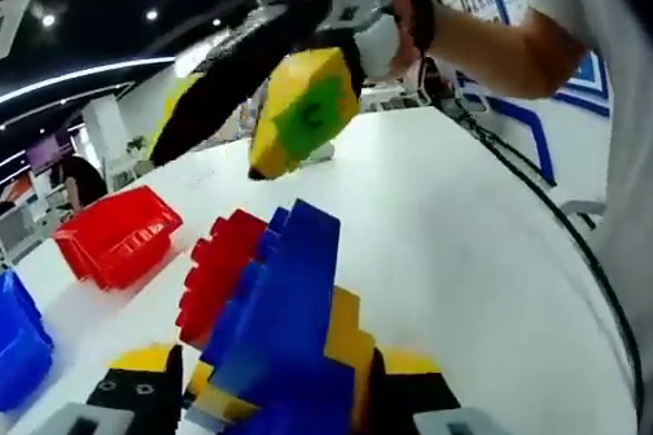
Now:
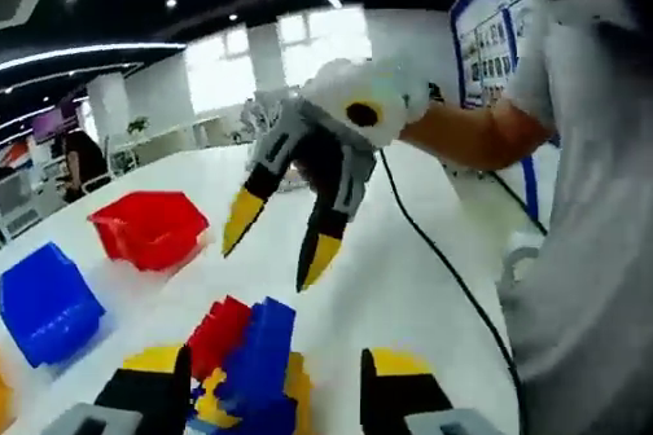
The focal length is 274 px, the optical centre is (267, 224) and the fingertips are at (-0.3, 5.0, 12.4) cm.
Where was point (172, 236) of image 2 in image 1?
[140, 241]
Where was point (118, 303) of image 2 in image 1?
[77, 333]
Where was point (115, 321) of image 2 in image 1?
[71, 356]
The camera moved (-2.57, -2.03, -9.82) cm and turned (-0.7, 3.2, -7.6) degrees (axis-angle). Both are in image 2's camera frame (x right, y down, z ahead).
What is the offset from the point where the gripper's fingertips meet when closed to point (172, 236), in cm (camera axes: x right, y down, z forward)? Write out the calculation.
Same point in image 1: (140, 241)
Lens distortion: too large to triangulate
Estimated depth ≈ 35.0 cm
Right of the camera ≈ -12.5 cm
Down from the camera ≈ 1.6 cm
From the fingertips = (right, down, depth) - fingertips = (-12.5, 1.6, 35.0) - (-0.3, 5.0, 12.4) = (-12.2, -3.4, 22.6) cm
Is that point where the fingertips would close? no
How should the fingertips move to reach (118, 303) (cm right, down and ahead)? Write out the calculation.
Same point in image 1: (77, 333)
Lens distortion: too large to triangulate
Estimated depth ≈ 29.7 cm
Right of the camera ≈ -18.6 cm
Down from the camera ≈ 10.0 cm
From the fingertips = (right, down, depth) - fingertips = (-18.6, 10.0, 29.7) - (-0.3, 5.0, 12.4) = (-18.3, 5.0, 17.3) cm
Is that point where the fingertips would close? no
